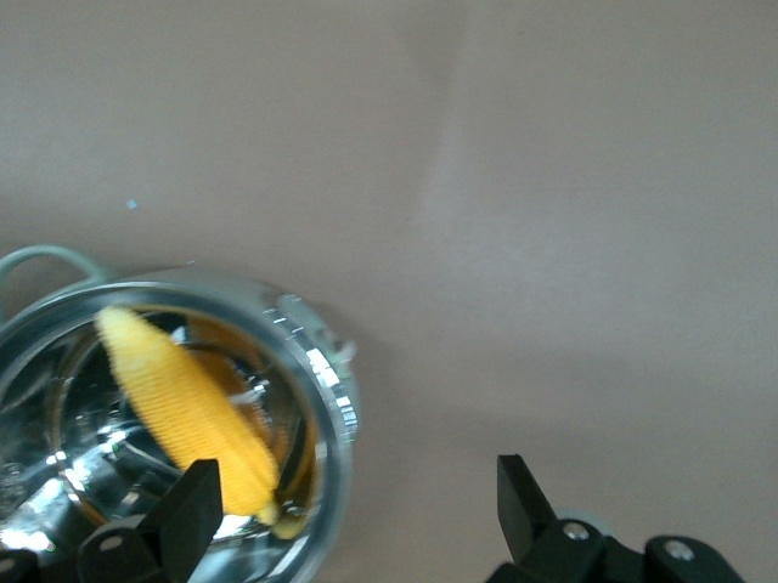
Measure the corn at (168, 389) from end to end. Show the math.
True size ≈ 17.7 cm
Endpoints: (105, 309), (272, 520)
Size in the image = sqrt((272 - 105)^2 + (520 - 309)^2) = 269 px
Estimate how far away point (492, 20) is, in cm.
42.4
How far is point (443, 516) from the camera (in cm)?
45.1
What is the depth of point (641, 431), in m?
0.473
